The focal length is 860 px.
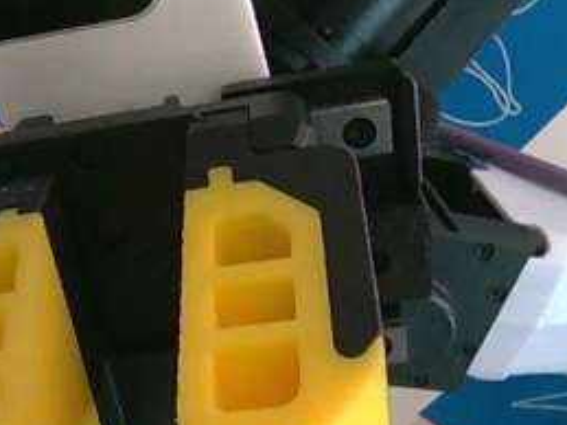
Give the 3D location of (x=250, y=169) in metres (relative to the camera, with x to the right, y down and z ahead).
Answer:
(-0.005, -0.006, 0.128)

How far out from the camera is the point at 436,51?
0.760 ft

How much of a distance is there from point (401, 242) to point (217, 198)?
5.2 cm

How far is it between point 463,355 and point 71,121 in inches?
6.44

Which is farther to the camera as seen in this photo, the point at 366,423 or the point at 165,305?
the point at 165,305

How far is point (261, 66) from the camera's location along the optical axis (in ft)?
0.533

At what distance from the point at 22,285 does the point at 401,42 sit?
132mm

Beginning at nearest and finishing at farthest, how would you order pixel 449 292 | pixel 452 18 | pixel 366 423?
pixel 366 423 → pixel 452 18 → pixel 449 292

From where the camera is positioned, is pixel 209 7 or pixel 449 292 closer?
pixel 209 7

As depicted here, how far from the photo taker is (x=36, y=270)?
12.1cm

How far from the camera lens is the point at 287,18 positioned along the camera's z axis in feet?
0.688

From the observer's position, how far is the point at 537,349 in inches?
11.25

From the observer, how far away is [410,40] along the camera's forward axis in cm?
22.3

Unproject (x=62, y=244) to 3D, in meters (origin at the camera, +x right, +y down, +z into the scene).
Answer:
(-0.036, 0.005, 0.138)

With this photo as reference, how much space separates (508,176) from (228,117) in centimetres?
18.7

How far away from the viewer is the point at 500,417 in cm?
80.6

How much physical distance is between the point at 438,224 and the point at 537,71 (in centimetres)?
44.1

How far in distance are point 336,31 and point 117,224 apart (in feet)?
0.276

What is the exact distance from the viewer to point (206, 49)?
0.509 ft

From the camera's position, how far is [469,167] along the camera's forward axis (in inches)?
11.80

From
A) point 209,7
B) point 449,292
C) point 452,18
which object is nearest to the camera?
point 209,7

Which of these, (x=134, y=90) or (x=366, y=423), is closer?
(x=366, y=423)

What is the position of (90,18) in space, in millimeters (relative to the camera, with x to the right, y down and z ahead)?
(-31, -31, 140)
